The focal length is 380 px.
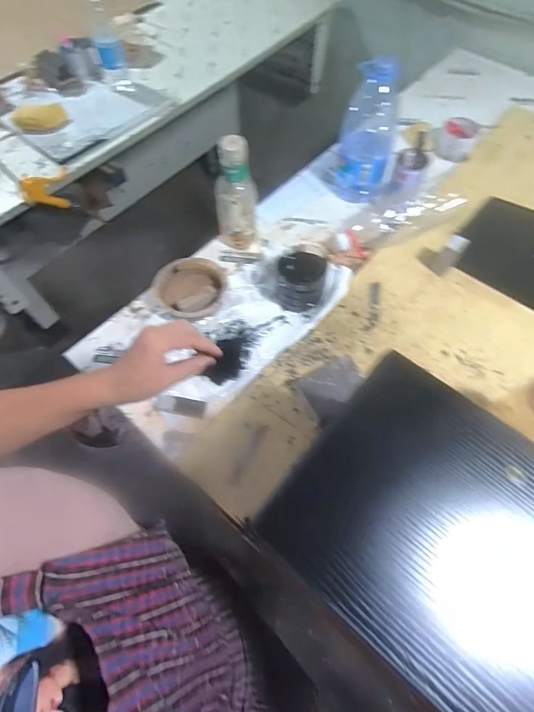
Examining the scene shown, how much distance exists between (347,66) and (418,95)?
0.482 meters

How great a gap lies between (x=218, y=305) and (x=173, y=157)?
1330mm

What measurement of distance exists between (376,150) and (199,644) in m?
0.930

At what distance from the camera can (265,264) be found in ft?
2.503

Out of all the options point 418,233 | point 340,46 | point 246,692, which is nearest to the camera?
point 246,692

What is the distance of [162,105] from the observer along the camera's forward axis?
1.056 m

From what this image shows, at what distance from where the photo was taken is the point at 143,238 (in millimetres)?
2062

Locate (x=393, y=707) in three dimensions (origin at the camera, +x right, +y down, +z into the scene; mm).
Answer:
(405, 1130, 1233)

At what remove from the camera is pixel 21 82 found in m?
1.109

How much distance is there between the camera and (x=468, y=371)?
24.94 inches

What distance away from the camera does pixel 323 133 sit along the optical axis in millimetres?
1696

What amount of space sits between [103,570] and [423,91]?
1.355m

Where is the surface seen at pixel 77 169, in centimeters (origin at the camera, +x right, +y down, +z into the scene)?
(-45.5, -45.0, 92.5)

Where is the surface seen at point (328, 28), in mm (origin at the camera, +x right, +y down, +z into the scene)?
(220, -1184, 1387)

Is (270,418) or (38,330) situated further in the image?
(38,330)

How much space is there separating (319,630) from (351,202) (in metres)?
1.284

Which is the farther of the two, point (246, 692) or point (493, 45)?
point (493, 45)

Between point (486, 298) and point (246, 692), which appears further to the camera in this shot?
point (486, 298)

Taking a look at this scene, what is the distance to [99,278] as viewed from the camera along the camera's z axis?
1955 mm

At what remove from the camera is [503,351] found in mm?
651

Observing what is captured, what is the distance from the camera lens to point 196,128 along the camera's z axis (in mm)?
1698

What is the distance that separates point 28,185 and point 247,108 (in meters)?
1.185

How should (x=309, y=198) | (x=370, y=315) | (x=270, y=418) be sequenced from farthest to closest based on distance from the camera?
(x=309, y=198) → (x=370, y=315) → (x=270, y=418)
